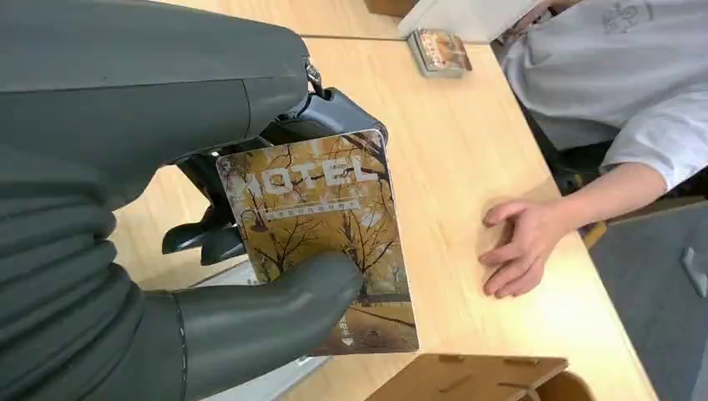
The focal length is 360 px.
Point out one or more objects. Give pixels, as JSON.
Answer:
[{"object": "card", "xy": [321, 234]}]

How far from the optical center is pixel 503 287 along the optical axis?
0.381 metres

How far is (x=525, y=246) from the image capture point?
1.254ft
